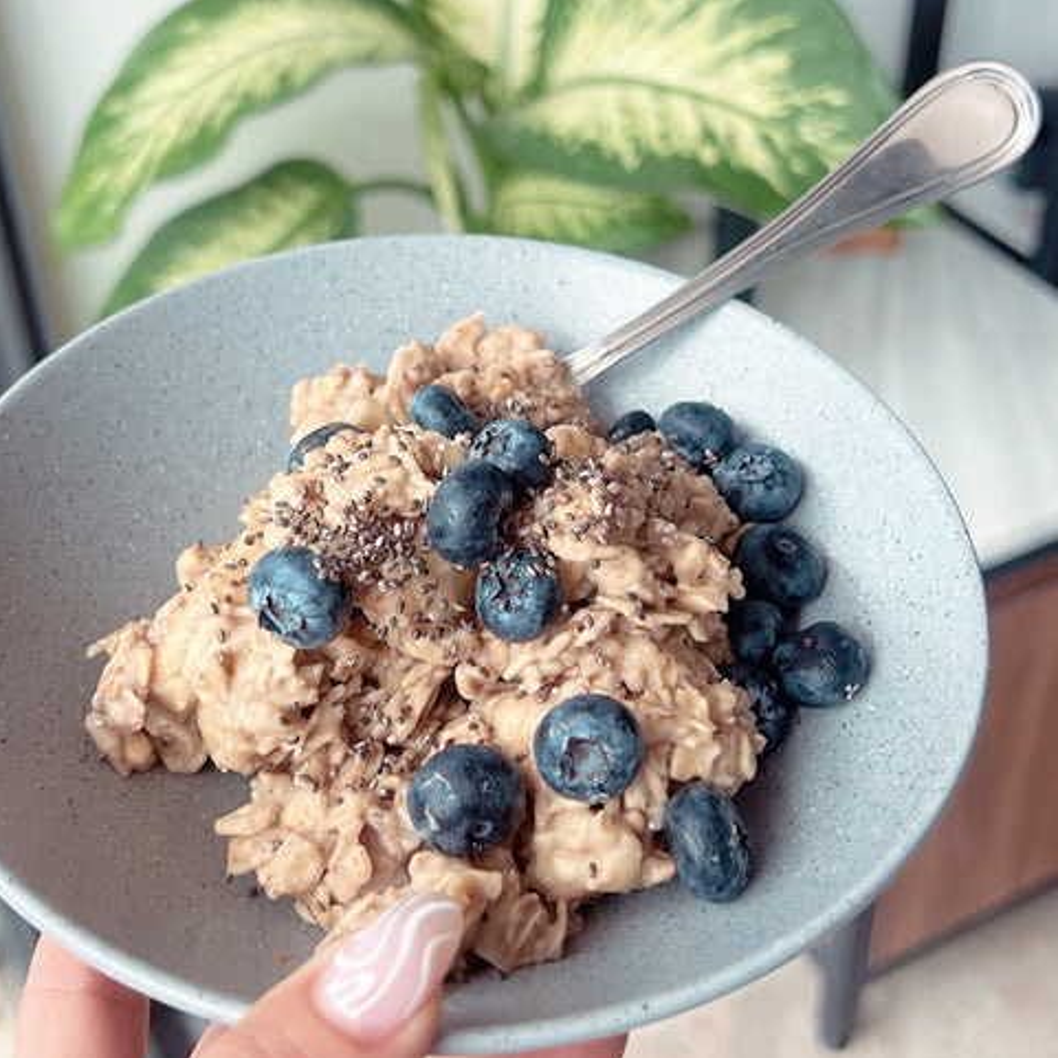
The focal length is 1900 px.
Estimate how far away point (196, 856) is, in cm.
28.9
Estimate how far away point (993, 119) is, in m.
0.34
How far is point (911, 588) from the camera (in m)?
0.30
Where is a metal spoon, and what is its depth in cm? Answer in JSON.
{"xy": [856, 194], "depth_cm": 34.5}
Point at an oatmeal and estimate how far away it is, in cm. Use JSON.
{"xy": [436, 652], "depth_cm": 29.0}
